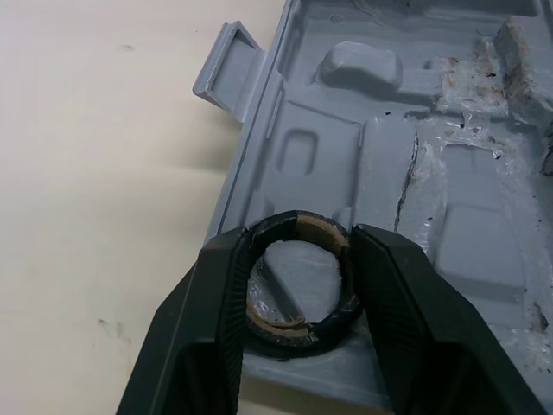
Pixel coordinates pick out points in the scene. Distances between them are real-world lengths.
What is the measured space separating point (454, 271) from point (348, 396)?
56 millimetres

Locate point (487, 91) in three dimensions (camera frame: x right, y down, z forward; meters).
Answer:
(0.094, -0.053, 0.146)

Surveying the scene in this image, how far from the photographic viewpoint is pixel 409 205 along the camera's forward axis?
4.80 inches

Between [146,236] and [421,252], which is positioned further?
[146,236]

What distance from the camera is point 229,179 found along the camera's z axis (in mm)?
118

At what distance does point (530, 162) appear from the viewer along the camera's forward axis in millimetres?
127

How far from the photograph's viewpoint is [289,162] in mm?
135

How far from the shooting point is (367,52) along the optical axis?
14.3cm

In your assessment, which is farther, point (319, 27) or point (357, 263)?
point (319, 27)

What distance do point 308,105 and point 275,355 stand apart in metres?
0.10

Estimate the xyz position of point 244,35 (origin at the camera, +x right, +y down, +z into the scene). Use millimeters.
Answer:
(-12, -70, 134)

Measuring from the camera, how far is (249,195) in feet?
0.40

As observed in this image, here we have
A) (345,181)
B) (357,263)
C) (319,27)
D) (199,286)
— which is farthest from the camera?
(319,27)

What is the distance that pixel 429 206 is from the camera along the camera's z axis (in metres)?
0.12

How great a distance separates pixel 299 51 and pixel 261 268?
0.373 ft

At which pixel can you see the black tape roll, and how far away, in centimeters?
(302, 221), 10.5 centimeters

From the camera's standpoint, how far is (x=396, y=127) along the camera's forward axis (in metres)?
0.13

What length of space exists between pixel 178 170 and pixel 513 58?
15.6 centimetres
